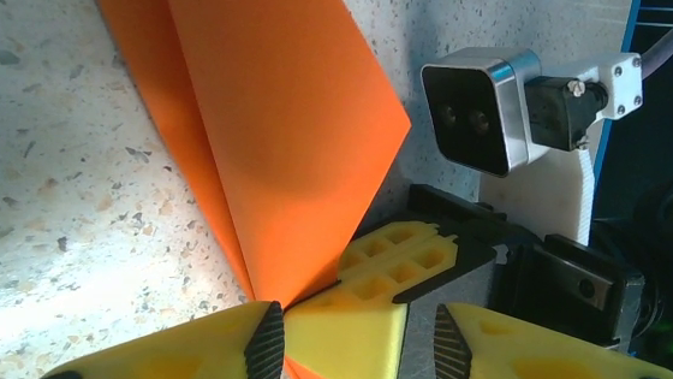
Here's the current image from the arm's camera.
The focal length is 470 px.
**Give the two-axis move, ignoring depth, that centers the gripper on the thin bright orange paper sheet at (x=281, y=120).
[A] 0.020 m to the left / 0.027 m down [B] 0.020 m to the left / 0.027 m up**
B

**Still short of the thin bright orange paper sheet at (x=281, y=120) after the jaws advance 0.07 m straight ahead?
[A] No [B] Yes**
A

